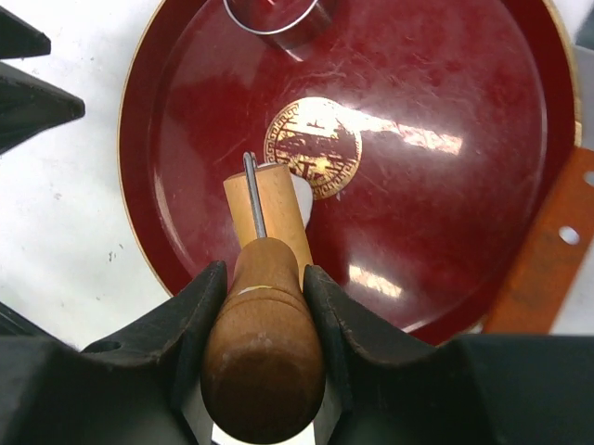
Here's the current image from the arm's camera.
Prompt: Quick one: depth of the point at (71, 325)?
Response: 38.1 cm

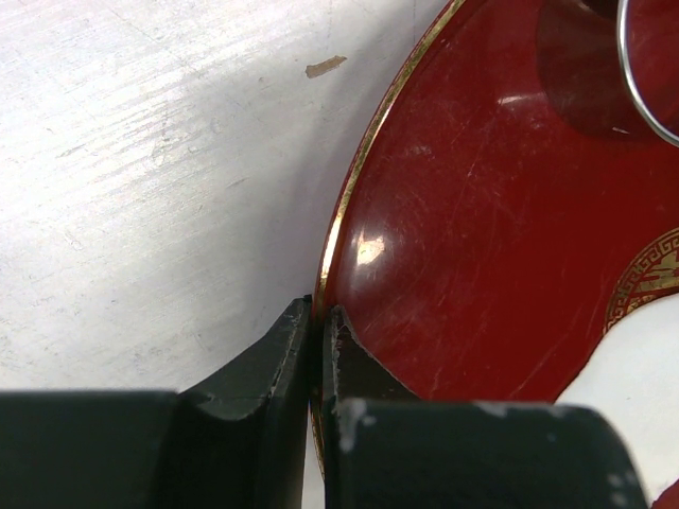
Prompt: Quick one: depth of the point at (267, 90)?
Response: 13.3 cm

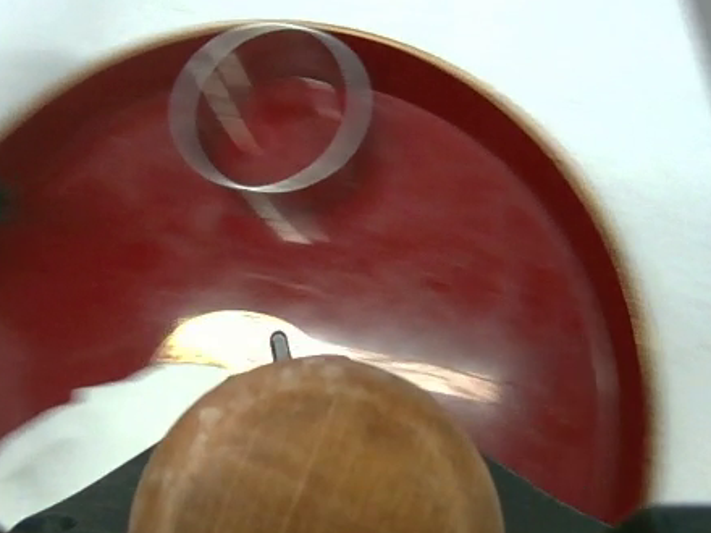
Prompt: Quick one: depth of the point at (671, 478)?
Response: 24.6 cm

